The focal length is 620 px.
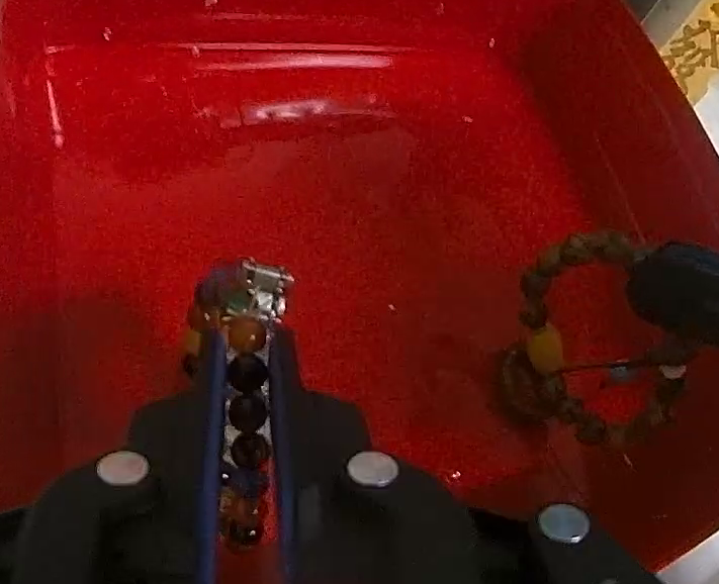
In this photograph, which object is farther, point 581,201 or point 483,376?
point 581,201

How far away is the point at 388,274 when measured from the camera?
8.83 inches

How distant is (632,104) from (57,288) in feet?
0.782

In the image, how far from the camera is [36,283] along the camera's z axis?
16.3 centimetres

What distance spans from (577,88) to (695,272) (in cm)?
15.1

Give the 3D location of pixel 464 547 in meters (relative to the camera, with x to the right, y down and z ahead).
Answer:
(0.014, 0.031, 0.071)

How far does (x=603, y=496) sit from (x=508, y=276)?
0.096m

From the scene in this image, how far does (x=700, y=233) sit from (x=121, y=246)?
0.219 meters

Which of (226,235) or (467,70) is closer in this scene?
(226,235)

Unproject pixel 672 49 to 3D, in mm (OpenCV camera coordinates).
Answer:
(183, -126, 300)

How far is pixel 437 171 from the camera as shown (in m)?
0.252

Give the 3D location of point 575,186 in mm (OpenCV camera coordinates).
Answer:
(102, -46, 275)

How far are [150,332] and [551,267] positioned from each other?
4.95 inches

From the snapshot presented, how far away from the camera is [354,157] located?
0.240 m

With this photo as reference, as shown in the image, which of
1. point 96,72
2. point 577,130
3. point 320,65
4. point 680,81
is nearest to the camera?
point 96,72

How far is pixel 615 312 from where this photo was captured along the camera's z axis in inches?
9.91

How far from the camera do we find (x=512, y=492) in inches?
8.22

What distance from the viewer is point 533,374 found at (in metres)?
0.209

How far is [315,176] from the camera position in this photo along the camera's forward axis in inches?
9.06

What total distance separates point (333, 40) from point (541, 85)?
10.7 centimetres

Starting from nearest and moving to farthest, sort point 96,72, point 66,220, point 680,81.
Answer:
point 66,220, point 96,72, point 680,81

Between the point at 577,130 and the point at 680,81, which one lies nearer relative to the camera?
the point at 577,130

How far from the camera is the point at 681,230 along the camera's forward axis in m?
0.233
